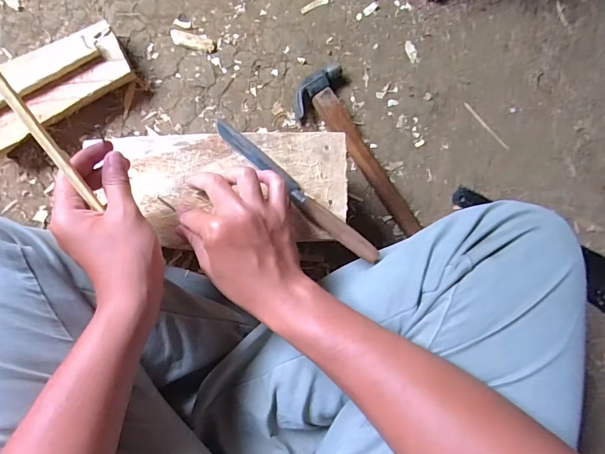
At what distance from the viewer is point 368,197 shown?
0.585 metres

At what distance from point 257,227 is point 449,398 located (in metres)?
0.194

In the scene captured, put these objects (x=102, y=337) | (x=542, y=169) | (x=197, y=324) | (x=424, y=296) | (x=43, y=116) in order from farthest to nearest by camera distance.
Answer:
1. (x=542, y=169)
2. (x=43, y=116)
3. (x=197, y=324)
4. (x=424, y=296)
5. (x=102, y=337)

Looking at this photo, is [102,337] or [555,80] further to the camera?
[555,80]

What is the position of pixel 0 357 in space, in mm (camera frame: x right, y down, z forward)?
(-213, 92, 274)

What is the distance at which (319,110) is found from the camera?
1.827ft

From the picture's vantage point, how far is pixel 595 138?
0.661 meters

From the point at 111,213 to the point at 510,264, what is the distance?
1.062ft

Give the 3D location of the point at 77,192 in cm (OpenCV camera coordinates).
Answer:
(-18.0, -2.7, 31.4)

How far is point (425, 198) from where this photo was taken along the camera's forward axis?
0.598 meters

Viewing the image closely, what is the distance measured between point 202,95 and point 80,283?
31.2 cm

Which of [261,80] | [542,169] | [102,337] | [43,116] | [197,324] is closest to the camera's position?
[102,337]

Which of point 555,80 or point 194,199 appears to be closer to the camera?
point 194,199

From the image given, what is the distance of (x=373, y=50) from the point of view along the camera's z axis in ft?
1.971

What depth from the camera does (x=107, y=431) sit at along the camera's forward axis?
0.268m

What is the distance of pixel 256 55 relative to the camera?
22.19 inches

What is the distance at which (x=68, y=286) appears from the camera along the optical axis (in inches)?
12.68

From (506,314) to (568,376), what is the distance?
0.234 ft

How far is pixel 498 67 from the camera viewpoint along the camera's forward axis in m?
0.645

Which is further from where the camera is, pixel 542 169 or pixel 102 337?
pixel 542 169

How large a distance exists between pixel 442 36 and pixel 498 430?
22.10 inches

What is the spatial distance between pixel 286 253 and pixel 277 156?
0.121 m

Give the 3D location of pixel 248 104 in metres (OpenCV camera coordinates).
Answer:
(-0.075, -0.168, 0.553)
